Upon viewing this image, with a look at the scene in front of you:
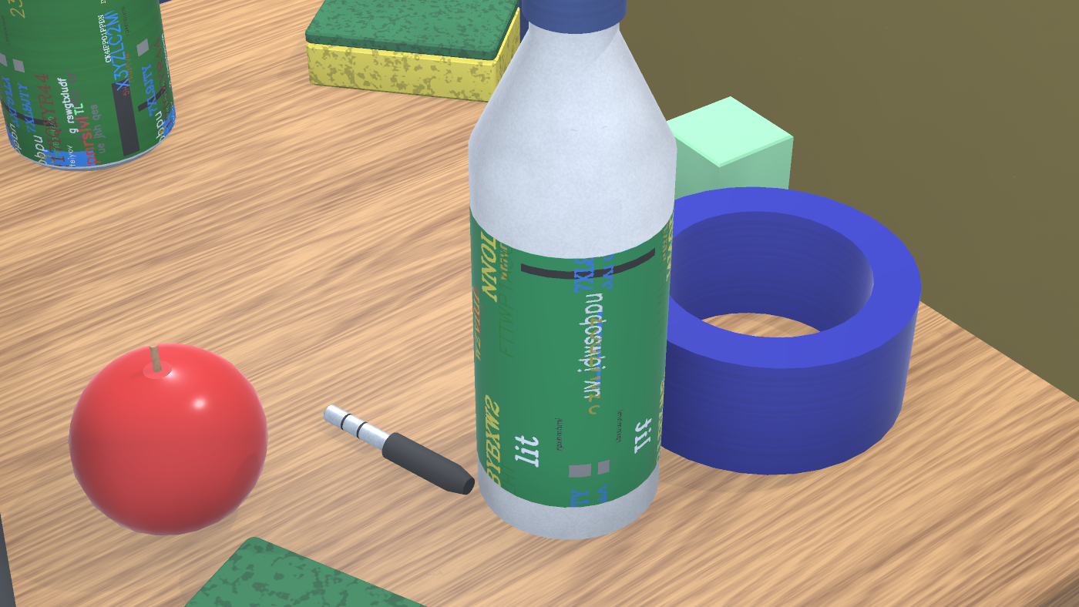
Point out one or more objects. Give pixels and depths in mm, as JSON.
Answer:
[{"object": "plug", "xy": [405, 452], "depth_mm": 602}]

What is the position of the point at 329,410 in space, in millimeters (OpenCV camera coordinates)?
(-75, 38, 622)

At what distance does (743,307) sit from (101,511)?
257mm

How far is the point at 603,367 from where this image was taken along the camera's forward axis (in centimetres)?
53.8

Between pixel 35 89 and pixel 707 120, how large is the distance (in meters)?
0.283

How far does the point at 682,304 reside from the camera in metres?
0.664

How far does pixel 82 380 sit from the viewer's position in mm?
647

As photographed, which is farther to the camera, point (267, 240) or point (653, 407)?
point (267, 240)

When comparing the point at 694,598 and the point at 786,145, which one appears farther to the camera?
the point at 786,145

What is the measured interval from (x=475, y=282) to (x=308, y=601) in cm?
11.0

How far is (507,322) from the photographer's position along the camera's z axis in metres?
0.534

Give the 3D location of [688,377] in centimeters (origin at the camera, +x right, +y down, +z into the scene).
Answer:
(5.1, 2.5, 59.1)

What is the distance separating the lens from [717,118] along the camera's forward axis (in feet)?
2.362

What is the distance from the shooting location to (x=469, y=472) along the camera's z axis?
60.7 cm

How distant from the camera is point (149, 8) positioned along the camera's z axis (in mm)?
739

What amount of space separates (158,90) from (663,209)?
1.055ft

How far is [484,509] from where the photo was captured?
1.944ft

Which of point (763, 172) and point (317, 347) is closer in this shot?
point (317, 347)
